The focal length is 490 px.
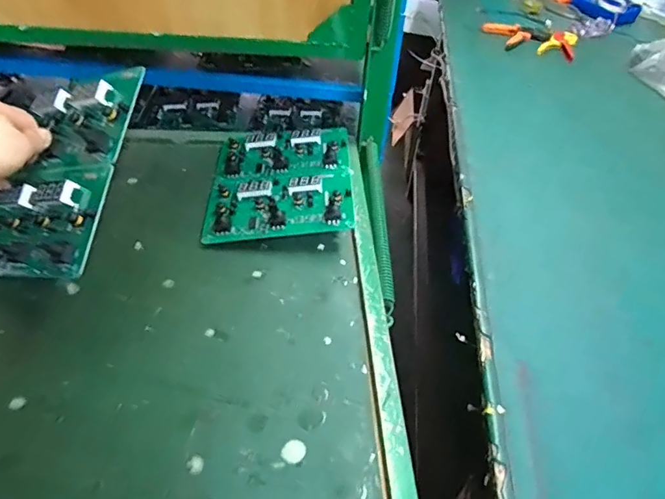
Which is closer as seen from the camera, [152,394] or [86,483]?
[86,483]

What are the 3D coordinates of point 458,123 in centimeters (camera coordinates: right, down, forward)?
(25.8, -25.6, 97.4)

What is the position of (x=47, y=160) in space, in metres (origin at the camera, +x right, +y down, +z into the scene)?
(-0.268, -0.084, 0.478)

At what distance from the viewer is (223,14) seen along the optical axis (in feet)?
1.827

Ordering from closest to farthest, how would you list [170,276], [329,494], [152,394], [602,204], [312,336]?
1. [329,494]
2. [152,394]
3. [312,336]
4. [170,276]
5. [602,204]

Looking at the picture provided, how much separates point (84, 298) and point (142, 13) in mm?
317

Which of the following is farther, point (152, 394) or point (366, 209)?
point (366, 209)

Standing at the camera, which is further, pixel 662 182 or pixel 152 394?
pixel 662 182

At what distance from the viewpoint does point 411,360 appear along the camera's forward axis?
47.58 inches

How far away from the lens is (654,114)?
3.716ft

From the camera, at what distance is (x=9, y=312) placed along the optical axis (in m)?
0.459

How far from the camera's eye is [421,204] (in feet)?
5.387

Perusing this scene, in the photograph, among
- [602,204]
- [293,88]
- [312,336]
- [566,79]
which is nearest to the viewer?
[312,336]

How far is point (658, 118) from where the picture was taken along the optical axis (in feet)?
3.672

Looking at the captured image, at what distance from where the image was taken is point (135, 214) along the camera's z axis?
1.846 ft

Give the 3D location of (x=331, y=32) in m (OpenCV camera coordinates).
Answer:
(0.000, -0.260, 0.582)

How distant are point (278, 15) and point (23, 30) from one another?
0.287m

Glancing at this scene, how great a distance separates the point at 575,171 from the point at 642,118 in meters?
0.366

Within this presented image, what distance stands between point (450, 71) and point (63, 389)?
101.0cm

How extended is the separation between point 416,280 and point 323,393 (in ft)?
3.139

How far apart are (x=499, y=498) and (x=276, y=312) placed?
11.26 inches

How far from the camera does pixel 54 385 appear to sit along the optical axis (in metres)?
0.415

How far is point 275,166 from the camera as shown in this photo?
60.6 cm
